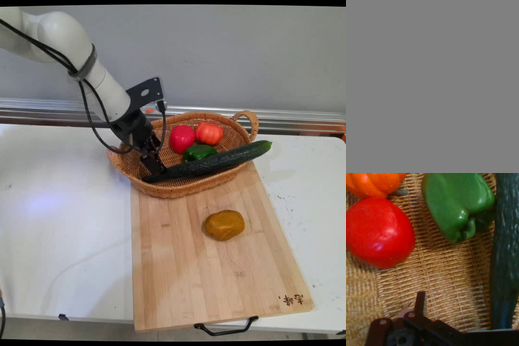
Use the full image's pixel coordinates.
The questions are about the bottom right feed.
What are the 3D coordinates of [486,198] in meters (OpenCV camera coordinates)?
(0.051, -0.058, 0.207)

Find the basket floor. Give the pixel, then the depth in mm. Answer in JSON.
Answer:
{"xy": [440, 270], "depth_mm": 266}

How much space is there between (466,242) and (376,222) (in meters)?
0.112

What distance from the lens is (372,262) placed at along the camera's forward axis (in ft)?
0.758

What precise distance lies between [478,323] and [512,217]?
0.407ft

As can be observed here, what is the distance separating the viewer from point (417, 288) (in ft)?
0.862

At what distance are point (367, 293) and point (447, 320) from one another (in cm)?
9.9

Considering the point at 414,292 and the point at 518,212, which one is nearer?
the point at 518,212

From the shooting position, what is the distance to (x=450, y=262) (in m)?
0.267

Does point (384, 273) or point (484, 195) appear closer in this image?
point (484, 195)

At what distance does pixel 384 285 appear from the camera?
0.266 metres

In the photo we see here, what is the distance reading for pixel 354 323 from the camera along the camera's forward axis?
0.799 feet

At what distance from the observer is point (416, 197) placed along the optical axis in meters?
0.287

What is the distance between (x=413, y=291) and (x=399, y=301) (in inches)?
0.79

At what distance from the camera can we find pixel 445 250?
0.270 metres

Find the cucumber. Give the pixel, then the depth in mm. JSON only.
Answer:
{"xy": [510, 252], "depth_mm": 201}

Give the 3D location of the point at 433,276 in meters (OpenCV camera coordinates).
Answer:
(0.001, 0.021, 0.265)

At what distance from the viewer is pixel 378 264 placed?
23.6 centimetres
